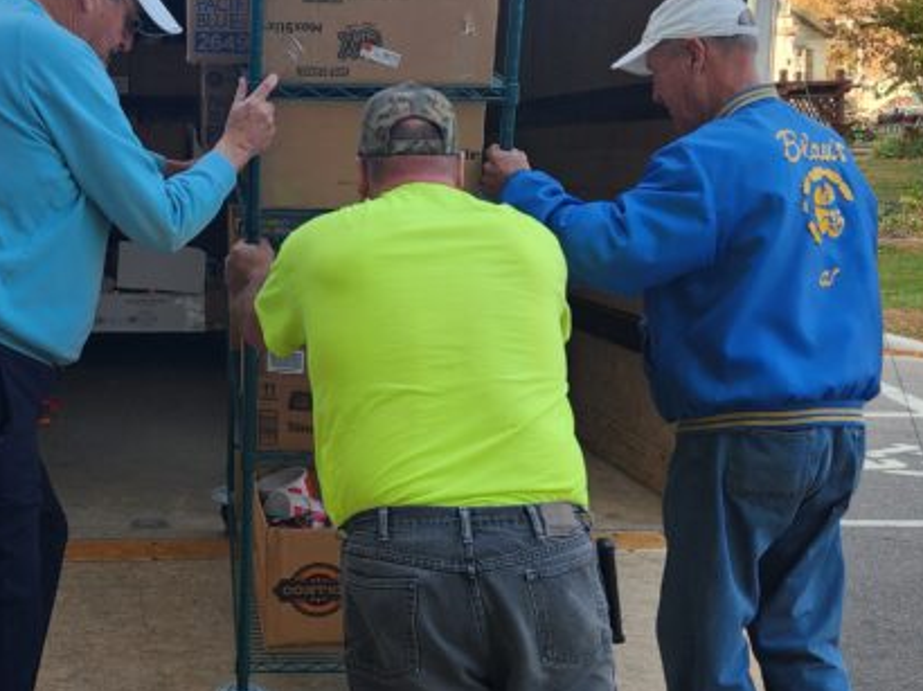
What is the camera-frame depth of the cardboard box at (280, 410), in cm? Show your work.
Edge pixels: (283, 358), (285, 455)
Actual span across the line of sight ≈ 28.1 cm
Span in pixels = √((285 - 283)² + (455 - 358)²) = 97 px
Focal length ≈ 1420 px
Depth = focal length × actual span / span in pixels = 1420 × 28.1 / 97 = 411.4 cm
